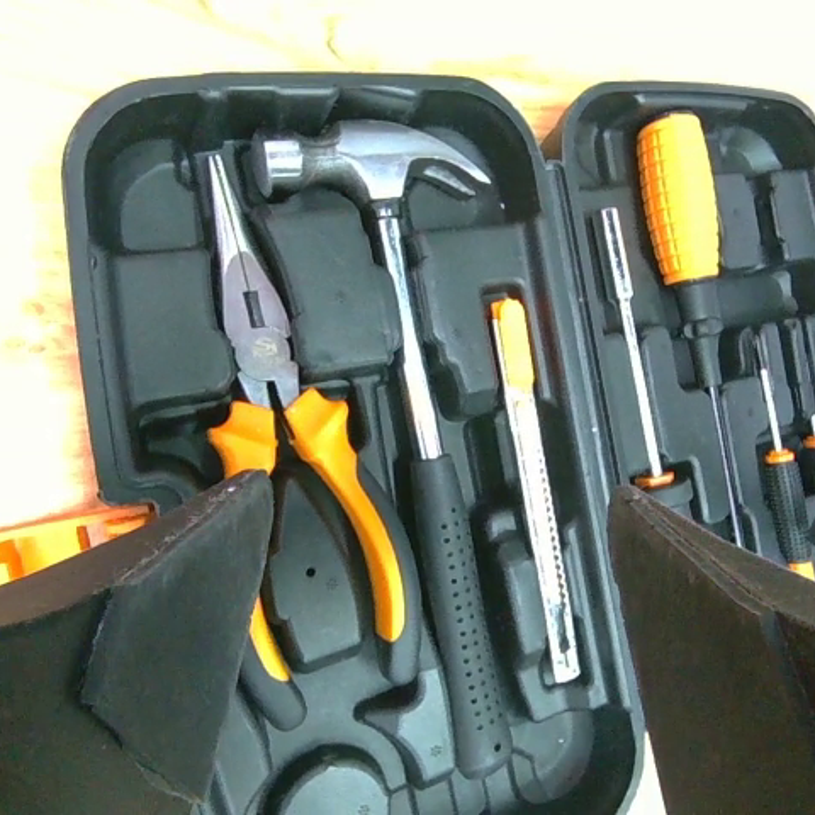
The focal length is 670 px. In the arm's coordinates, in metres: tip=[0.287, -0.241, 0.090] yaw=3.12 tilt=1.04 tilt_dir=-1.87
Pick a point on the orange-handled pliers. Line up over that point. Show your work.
Orange-handled pliers: pixel (311, 483)
Where the gripper would land: (365, 491)
Offset right in the image: about -0.015 m
Offset up in the image: about 0.003 m
Image right, in the arm's axes = (cos(yaw), sin(yaw)) = (cos(3.12), sin(3.12)) = (-1.000, 0.022)
Image up, in the arm's axes = (-sin(yaw), cos(yaw)) = (-0.022, -1.000)
Move = offset right * image right + offset up * image up = -0.015 * (-1.000, 0.022) + 0.003 * (-0.022, -1.000) = (0.015, -0.003) m
Goal = tip + move = (0.287, -0.241) + (0.015, -0.003) = (0.302, -0.244) m
Length of the move = sqrt(0.015^2 + (-0.003)^2) = 0.015 m
Lined up to begin with (within 0.02 m)? 0.015 < 0.02, so yes
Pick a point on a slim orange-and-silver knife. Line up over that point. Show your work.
Slim orange-and-silver knife: pixel (532, 477)
Where the gripper would land: (365, 491)
Offset right in the image: about 0.058 m
Offset up in the image: about 0.005 m
Image right, in the arm's axes = (cos(yaw), sin(yaw)) = (cos(3.12), sin(3.12)) = (-1.000, 0.022)
Image up, in the arm's axes = (-sin(yaw), cos(yaw)) = (-0.022, -1.000)
Move = offset right * image right + offset up * image up = 0.058 * (-1.000, 0.022) + 0.005 * (-0.022, -1.000) = (-0.058, -0.004) m
Goal = tip + move = (0.287, -0.241) + (-0.058, -0.004) = (0.229, -0.245) m
Length of the move = sqrt((-0.058)^2 + (-0.004)^2) = 0.058 m
Lined up to begin with (within 0.02 m)? 0.058 >= 0.02, so no
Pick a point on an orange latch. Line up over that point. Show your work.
Orange latch: pixel (39, 547)
Where the gripper would land: (365, 491)
Offset right in the image: about -0.085 m
Offset up in the image: about -0.017 m
Image right, in the arm's axes = (cos(yaw), sin(yaw)) = (cos(3.12), sin(3.12)) = (-1.000, 0.022)
Image up, in the arm's axes = (-sin(yaw), cos(yaw)) = (-0.022, -1.000)
Move = offset right * image right + offset up * image up = -0.085 * (-1.000, 0.022) + (-0.017) * (-0.022, -1.000) = (0.085, 0.015) m
Goal = tip + move = (0.287, -0.241) + (0.085, 0.015) = (0.372, -0.226) m
Length of the move = sqrt(0.085^2 + 0.015^2) = 0.086 m
Lined up to begin with (within 0.02 m)? 0.086 >= 0.02, so no
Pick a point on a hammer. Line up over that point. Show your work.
Hammer: pixel (401, 282)
Where the gripper would land: (365, 491)
Offset right in the image: about 0.010 m
Offset up in the image: about 0.064 m
Image right, in the arm's axes = (cos(yaw), sin(yaw)) = (cos(3.12), sin(3.12)) = (-1.000, 0.022)
Image up, in the arm's axes = (-sin(yaw), cos(yaw)) = (-0.022, -1.000)
Move = offset right * image right + offset up * image up = 0.010 * (-1.000, 0.022) + 0.064 * (-0.022, -1.000) = (-0.011, -0.064) m
Goal = tip + move = (0.287, -0.241) + (-0.011, -0.064) = (0.276, -0.305) m
Length of the move = sqrt((-0.011)^2 + (-0.064)^2) = 0.065 m
Lined up to begin with (within 0.02 m)? 0.065 >= 0.02, so no
